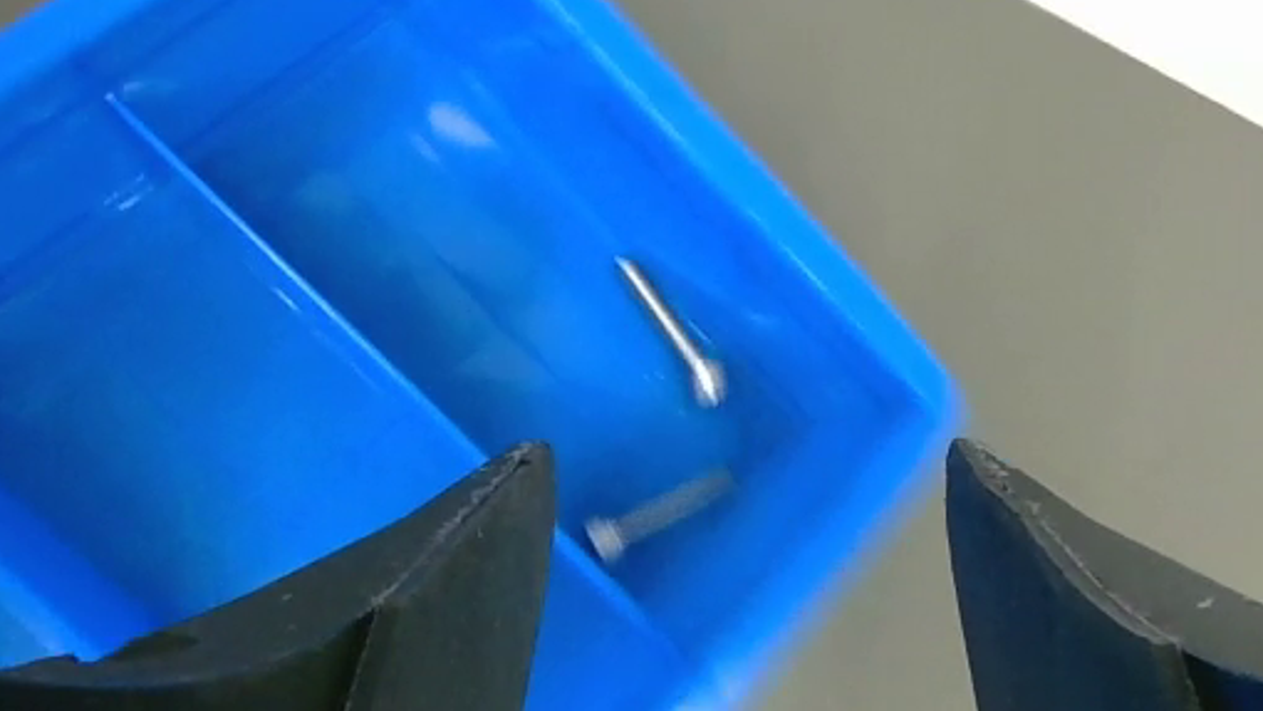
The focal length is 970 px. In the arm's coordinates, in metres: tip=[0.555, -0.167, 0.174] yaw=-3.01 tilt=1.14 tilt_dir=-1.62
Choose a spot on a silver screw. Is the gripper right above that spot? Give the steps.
Silver screw: at (682, 501)
Going straight down, the gripper lands at: (575, 515)
Offset right in the image ~ 0.031 m
Offset up in the image ~ 0.004 m
Image right, in the arm's axes = (cos(yaw), sin(yaw)) = (cos(-3.01), sin(-3.01)) = (-0.991, -0.131)
Image up, in the arm's axes = (-sin(yaw), cos(yaw)) = (0.131, -0.991)
Move = offset right * image right + offset up * image up = 0.031 * (-0.991, -0.131) + 0.004 * (0.131, -0.991) = (-0.030, -0.008) m
Goal = tip + move = (0.555, -0.167) + (-0.030, -0.008) = (0.525, -0.175) m
Distance to move = sqrt((-0.030)**2 + (-0.008)**2) = 0.031 m
Lined up (within 0.02 m)? 0.031 >= 0.02, so no
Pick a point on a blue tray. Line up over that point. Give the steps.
Blue tray: at (295, 191)
Going straight down, the gripper lands at: (575, 515)
Offset right in the image ~ -0.086 m
Offset up in the image ~ 0.091 m
Image right, in the arm's axes = (cos(yaw), sin(yaw)) = (cos(-3.01), sin(-3.01)) = (-0.991, -0.131)
Image up, in the arm's axes = (-sin(yaw), cos(yaw)) = (0.131, -0.991)
Move = offset right * image right + offset up * image up = -0.086 * (-0.991, -0.131) + 0.091 * (0.131, -0.991) = (0.097, -0.079) m
Goal = tip + move = (0.555, -0.167) + (0.097, -0.079) = (0.652, -0.246) m
Distance to move = sqrt(0.097**2 + (-0.079)**2) = 0.125 m
Already lined up (within 0.02 m)? 0.125 >= 0.02, so no
